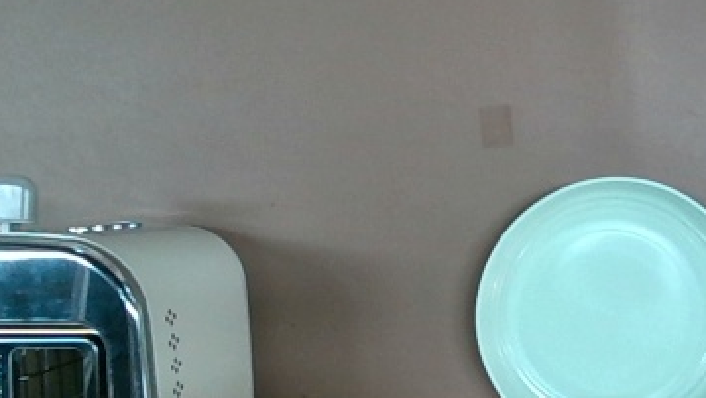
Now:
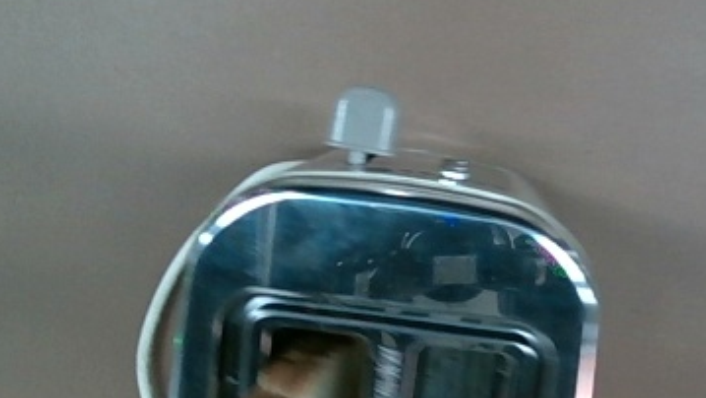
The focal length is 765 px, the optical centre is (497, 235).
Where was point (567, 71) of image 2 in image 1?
[244, 144]
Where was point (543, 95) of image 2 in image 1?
[229, 165]
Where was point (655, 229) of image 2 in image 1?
[337, 259]
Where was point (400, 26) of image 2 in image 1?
[110, 128]
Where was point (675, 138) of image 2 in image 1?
[339, 184]
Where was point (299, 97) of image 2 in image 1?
[41, 193]
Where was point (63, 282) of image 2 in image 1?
out of view
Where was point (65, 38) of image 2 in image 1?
out of view
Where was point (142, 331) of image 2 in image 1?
out of view
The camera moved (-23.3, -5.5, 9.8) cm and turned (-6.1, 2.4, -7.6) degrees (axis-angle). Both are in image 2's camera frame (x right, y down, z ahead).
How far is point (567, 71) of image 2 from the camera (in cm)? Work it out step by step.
Match in image 1: (244, 144)
Lens distortion: small
Without the rotation = (244, 144) rotated by (6.1, -2.4, 7.6) degrees = (223, 22)
Disparity in x = 223 - 567 = -344 px
Pixels from centre = 223 - 497 = -274 px
Depth = (focal length * move right - pixels from centre * move ahead) / disparity = (765 * (-23.3) - (-274) * 9.8) / (-344) = (-17824.5 - (-2685.2)) / (-344) = -15139.3 / (-344) = 44.0 cm
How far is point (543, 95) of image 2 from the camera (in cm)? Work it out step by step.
Match in image 1: (229, 165)
Lens distortion: small
Without the rotation = (229, 165) rotated by (6.1, -2.4, 7.6) degrees = (205, 42)
Disparity in x = 205 - 543 = -338 px
Pixels from centre = 205 - 497 = -292 px
Depth = (focal length * move right - pixels from centre * move ahead) / disparity = (765 * (-23.3) - (-292) * 9.8) / (-338) = (-17824.5 - (-2861.6)) / (-338) = -14962.9 / (-338) = 44.3 cm
